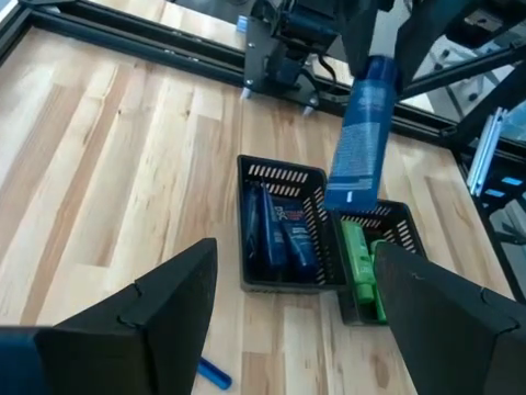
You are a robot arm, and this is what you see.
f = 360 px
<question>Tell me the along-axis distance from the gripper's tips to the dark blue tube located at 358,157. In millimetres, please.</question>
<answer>122 mm</answer>
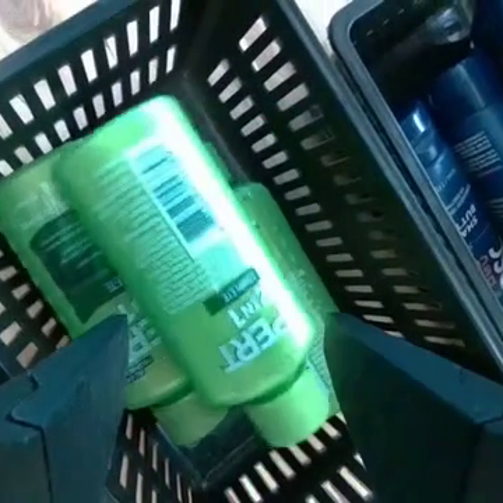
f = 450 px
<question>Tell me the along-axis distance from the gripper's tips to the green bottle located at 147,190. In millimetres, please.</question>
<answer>17 mm</answer>
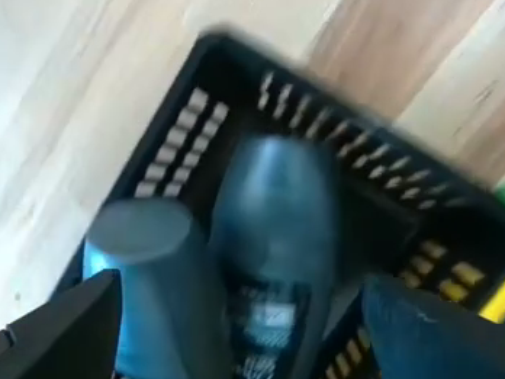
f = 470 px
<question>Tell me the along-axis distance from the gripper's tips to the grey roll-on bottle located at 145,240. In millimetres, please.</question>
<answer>23 mm</answer>
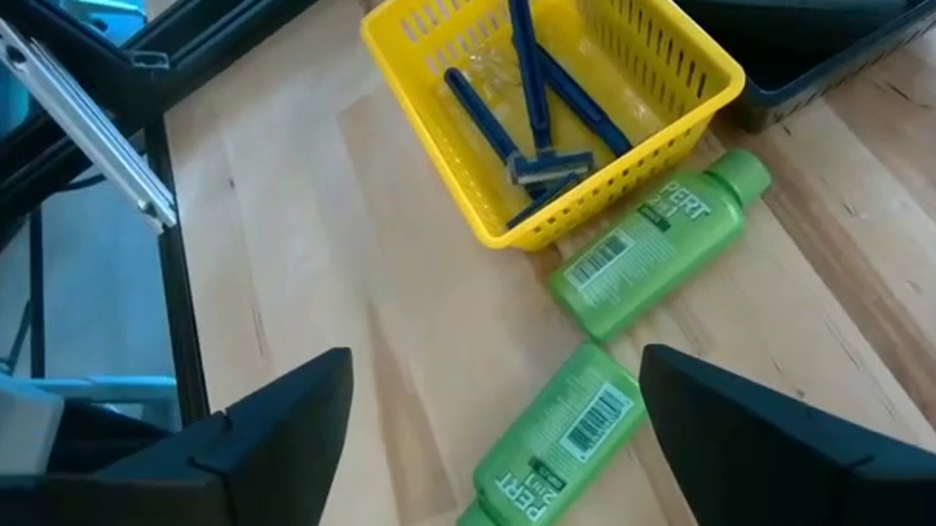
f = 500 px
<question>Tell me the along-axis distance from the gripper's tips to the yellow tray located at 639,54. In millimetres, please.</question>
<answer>157 mm</answer>
